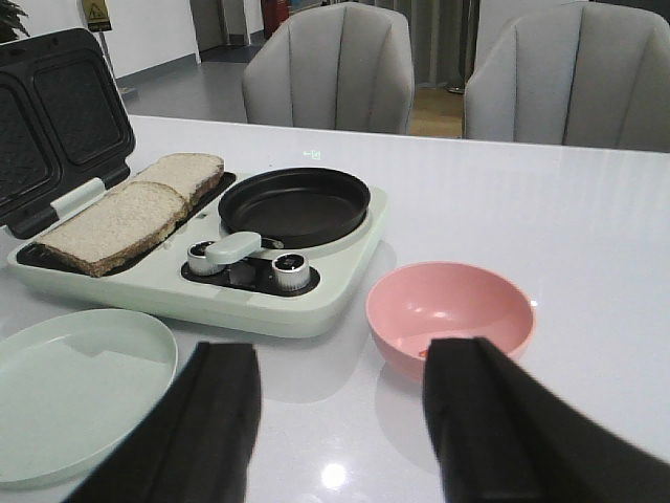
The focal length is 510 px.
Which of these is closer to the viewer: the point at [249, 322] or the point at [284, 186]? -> the point at [249, 322]
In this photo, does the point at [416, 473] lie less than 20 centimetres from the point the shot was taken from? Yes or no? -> no
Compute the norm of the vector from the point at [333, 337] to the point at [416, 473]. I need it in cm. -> 15.0 centimetres
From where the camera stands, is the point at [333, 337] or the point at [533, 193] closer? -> the point at [333, 337]
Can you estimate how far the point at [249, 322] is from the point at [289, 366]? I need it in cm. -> 5.2 centimetres
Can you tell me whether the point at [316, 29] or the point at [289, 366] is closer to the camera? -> the point at [289, 366]
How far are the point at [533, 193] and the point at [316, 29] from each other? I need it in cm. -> 90.5 centimetres
